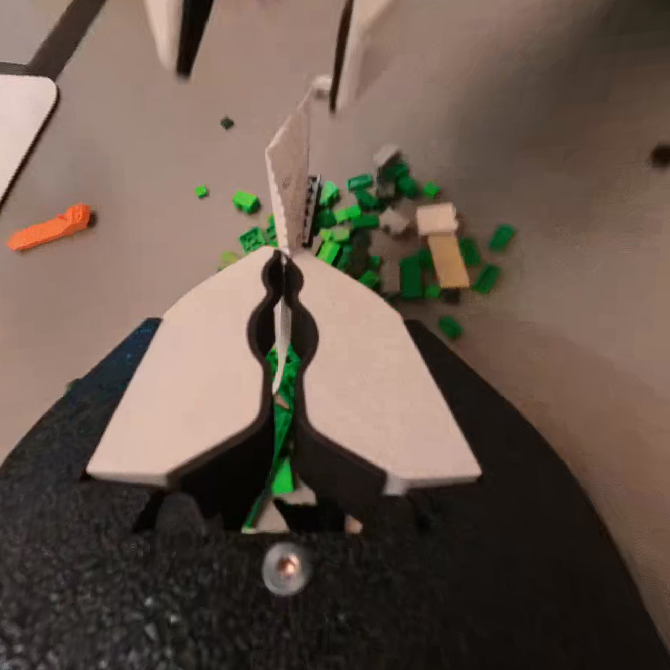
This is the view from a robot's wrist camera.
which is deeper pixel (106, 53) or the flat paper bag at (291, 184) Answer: Pixel (106, 53).
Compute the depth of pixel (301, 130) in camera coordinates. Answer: 13.4 cm.
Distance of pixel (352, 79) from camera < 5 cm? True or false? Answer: False.
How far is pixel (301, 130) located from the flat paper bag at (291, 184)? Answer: 2.1 cm.
